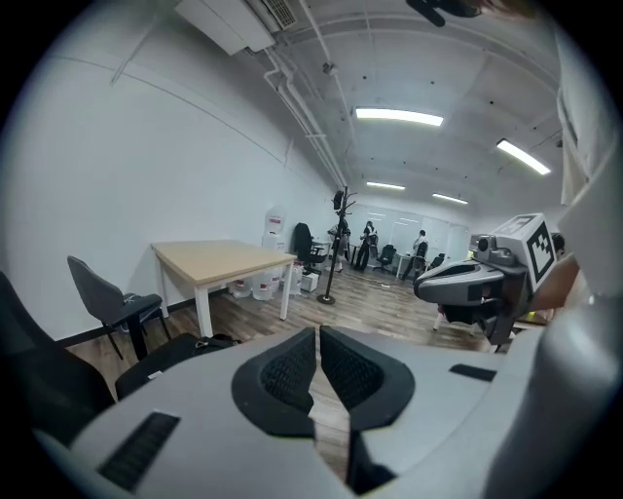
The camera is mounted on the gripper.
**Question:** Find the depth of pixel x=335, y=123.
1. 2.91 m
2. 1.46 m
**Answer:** 1

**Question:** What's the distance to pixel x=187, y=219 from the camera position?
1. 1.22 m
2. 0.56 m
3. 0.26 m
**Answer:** 1

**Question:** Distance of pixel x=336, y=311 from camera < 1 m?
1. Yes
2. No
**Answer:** 2

